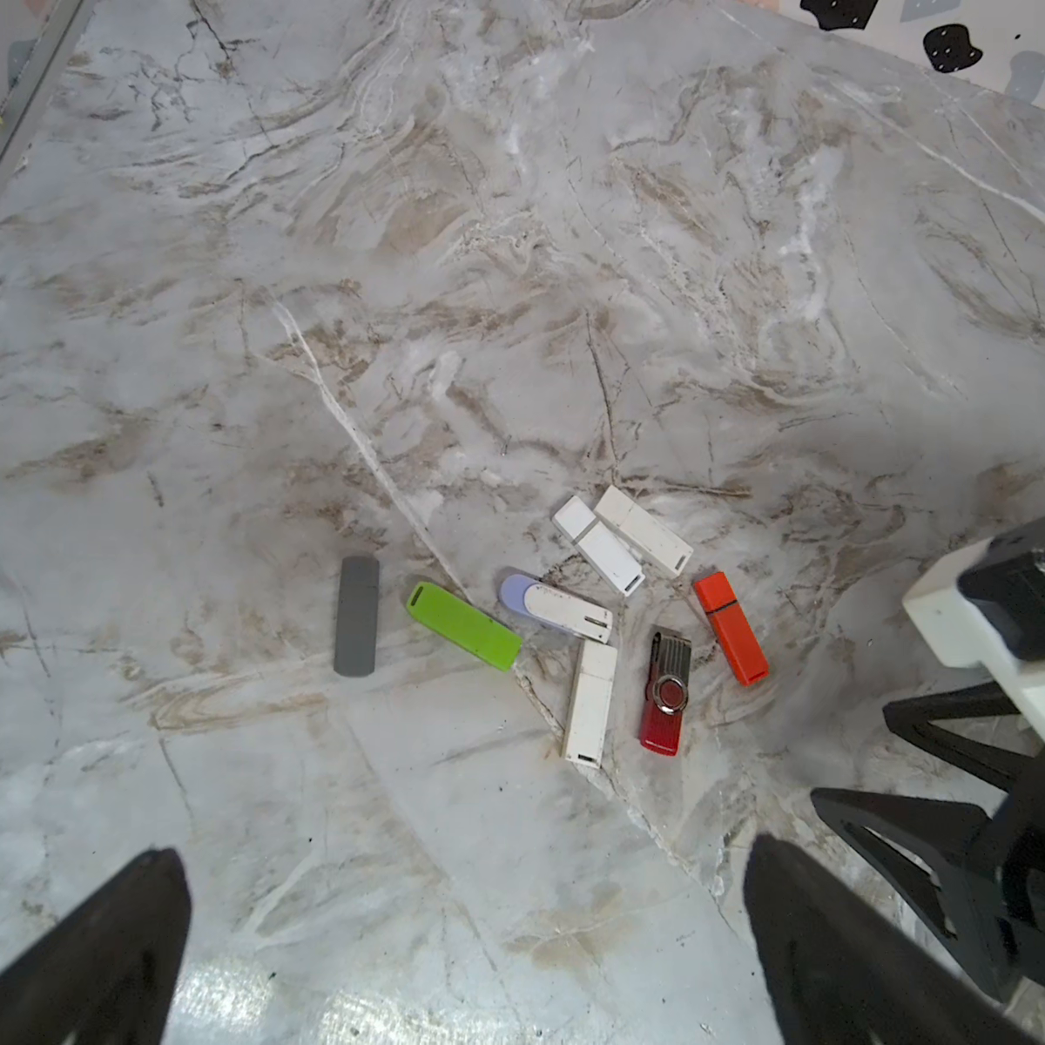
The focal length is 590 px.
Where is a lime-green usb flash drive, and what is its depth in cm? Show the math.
Location: (439, 611)
Edge pixels: (412, 594), (515, 656)
Size in the image = √((515 − 412)² + (656 − 594)²) = 120 px
True size ≈ 5.7 cm
Depth = focal length × true size / size in the image = 590 × 5.7 / 120 = 28.0 cm
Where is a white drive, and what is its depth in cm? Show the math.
Location: (630, 520)
Edge pixels: (600, 497), (684, 565)
Size in the image = √((684 − 600)² + (565 − 497)²) = 108 px
True size ≈ 5.5 cm
Depth = focal length × true size / size in the image = 590 × 5.5 / 108 = 30.0 cm
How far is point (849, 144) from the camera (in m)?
0.412
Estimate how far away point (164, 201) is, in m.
0.320
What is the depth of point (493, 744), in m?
0.279
